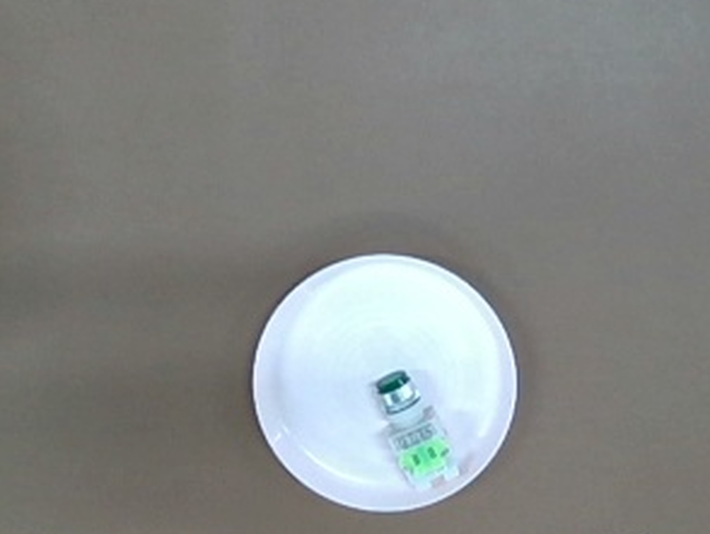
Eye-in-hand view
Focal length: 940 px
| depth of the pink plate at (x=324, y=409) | 67.4 centimeters |
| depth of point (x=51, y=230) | 67.5 centimeters |
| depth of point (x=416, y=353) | 66.4 centimeters |
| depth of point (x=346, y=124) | 64.9 centimeters |
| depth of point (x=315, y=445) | 67.8 centimeters |
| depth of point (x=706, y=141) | 63.6 centimeters |
